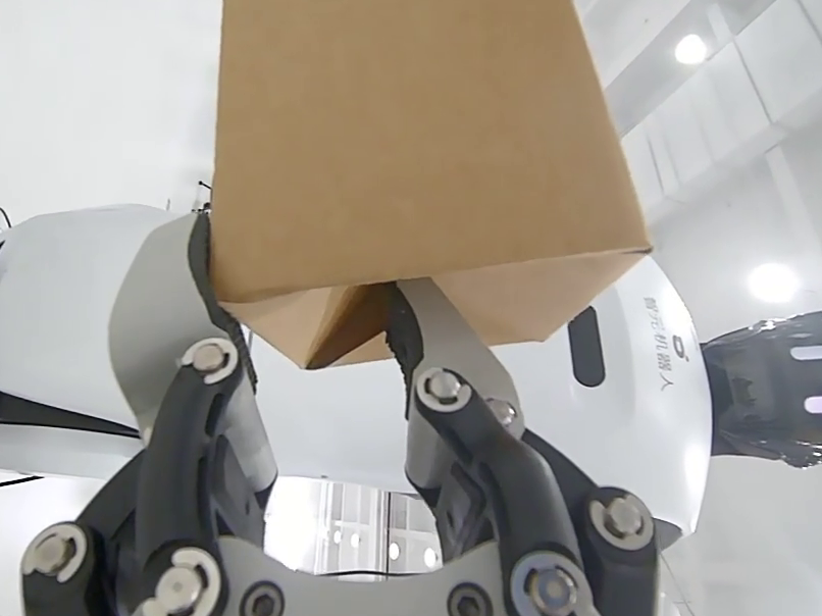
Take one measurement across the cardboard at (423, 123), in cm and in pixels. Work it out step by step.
Real size: about 8.2 cm
Opposite edges: (216, 149), (603, 101)
Size in the image = sqrt((603 - 216)^2 + (149 - 101)^2) = 390 px
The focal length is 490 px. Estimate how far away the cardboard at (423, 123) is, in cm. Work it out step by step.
Distance from the camera = focal length * real size / size in the image = 490 * 8.2 / 390 = 10.3 cm
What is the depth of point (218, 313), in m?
0.095
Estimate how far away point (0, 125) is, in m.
1.571
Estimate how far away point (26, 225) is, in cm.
37.6
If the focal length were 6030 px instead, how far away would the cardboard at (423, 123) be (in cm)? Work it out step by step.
Distance from the camera = focal length * real size / size in the image = 6030 * 8.2 / 390 = 126.8 cm
